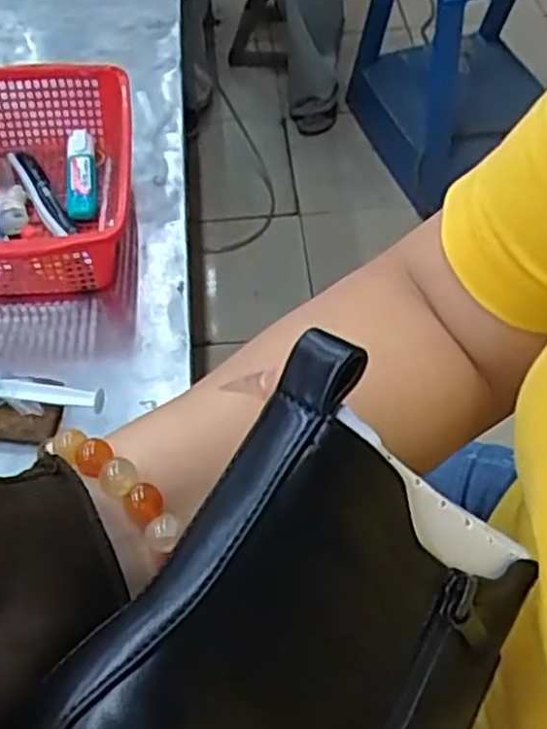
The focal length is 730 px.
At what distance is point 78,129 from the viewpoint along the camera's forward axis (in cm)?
66.1

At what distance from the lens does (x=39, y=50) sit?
79.7 centimetres

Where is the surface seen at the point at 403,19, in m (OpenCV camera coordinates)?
(0.355, -0.959, 2.308)

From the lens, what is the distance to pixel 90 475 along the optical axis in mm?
215

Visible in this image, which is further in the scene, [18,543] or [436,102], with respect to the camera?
[436,102]

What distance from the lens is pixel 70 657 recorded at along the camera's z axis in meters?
0.178

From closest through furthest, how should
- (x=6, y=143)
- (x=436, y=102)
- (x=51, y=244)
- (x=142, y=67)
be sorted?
(x=51, y=244)
(x=6, y=143)
(x=142, y=67)
(x=436, y=102)

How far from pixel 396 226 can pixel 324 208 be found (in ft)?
0.604

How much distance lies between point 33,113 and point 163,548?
0.546 m

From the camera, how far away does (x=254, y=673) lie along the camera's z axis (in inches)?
7.63

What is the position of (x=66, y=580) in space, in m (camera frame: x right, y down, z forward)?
(-0.055, 0.058, 0.186)

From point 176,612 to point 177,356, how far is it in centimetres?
35.5

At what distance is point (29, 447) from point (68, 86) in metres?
0.336

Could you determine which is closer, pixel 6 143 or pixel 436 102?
pixel 6 143

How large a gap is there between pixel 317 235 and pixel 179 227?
124.4cm

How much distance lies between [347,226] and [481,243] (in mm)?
1561

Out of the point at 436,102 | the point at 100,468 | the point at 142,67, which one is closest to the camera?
the point at 100,468

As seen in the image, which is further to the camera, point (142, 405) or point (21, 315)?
point (21, 315)

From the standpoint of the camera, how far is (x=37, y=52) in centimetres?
79.4

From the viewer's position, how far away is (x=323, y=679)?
0.198 meters

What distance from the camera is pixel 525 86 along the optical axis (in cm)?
196.2

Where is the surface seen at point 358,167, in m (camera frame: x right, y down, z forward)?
(0.201, -0.471, 1.936)

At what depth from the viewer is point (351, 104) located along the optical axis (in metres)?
2.034
